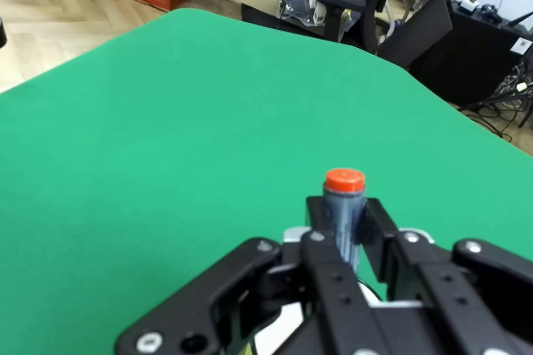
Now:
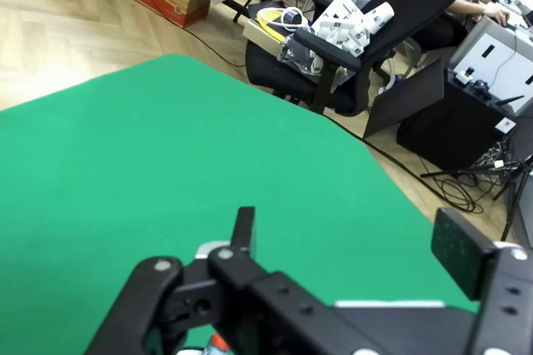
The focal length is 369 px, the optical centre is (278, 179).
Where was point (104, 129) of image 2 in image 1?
[133, 87]
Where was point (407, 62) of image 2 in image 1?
[404, 7]
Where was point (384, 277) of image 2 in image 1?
[460, 190]
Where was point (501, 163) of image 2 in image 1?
[524, 85]
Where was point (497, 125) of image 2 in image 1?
[513, 48]
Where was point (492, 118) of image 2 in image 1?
[506, 41]
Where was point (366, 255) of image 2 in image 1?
[435, 172]
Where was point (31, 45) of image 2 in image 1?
[25, 55]
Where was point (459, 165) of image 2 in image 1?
[479, 96]
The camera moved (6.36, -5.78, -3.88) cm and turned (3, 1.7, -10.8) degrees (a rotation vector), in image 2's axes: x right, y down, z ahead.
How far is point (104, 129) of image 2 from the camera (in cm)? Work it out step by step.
In image 1: (133, 87)
Lens distortion: small
With the camera's turn undone = (133, 87) rotated by (-3, -1.7, 10.8) degrees = (140, 80)
Shift in y = 80 - 129 = -49 px
Pixels from centre = 80 - 179 = -99 px
Depth = (focal length * move down - pixels from centre * move ahead) / shift = (369 * (-5.78) - (-99) * (-3.88)) / (-49) = (-2132.82 - 384.12) / (-49) = -2516.94 / (-49) = 51.4 cm
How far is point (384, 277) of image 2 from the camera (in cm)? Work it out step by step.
In image 1: (460, 190)
Lens distortion: small
With the camera's turn undone = (460, 190) rotated by (-3, -1.7, 10.8) degrees = (441, 242)
Shift in x = 441 - 384 = 57 px
Pixels from centre = 441 - 278 = 163 px
Depth = (focal length * move right - pixels from centre * move ahead) / shift = (369 * 6.36 - 163 * (-3.88)) / 57 = (2346.84 - (-632.44)) / 57 = 2979.28 / 57 = 52.3 cm
